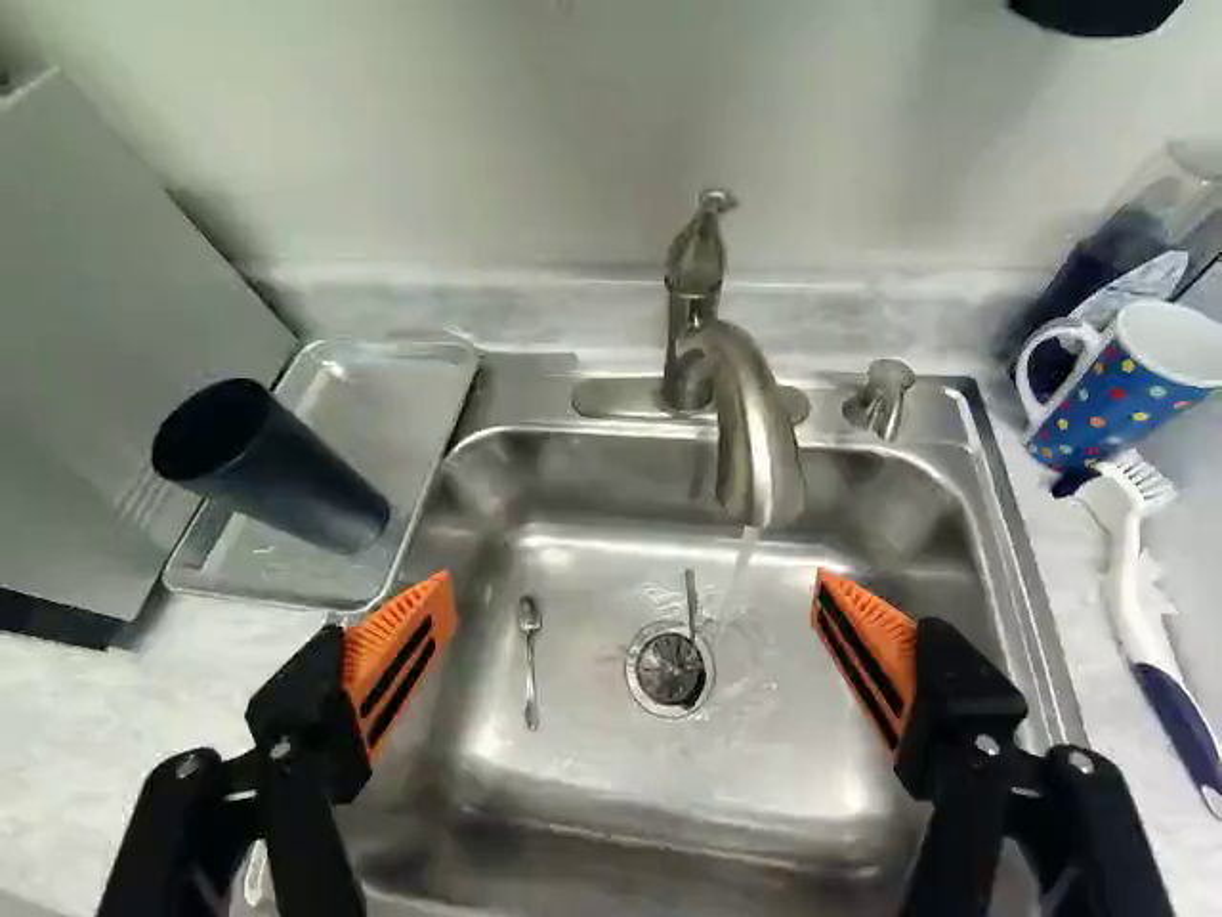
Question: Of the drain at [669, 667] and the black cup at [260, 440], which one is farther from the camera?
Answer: drain

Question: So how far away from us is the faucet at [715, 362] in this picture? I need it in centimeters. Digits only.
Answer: 28.4

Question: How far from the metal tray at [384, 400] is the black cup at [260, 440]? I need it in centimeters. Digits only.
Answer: 25.0

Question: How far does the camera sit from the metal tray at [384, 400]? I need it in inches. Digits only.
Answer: 21.6

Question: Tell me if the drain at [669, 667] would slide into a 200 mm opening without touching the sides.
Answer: Yes

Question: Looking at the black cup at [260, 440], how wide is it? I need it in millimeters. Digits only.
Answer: 81

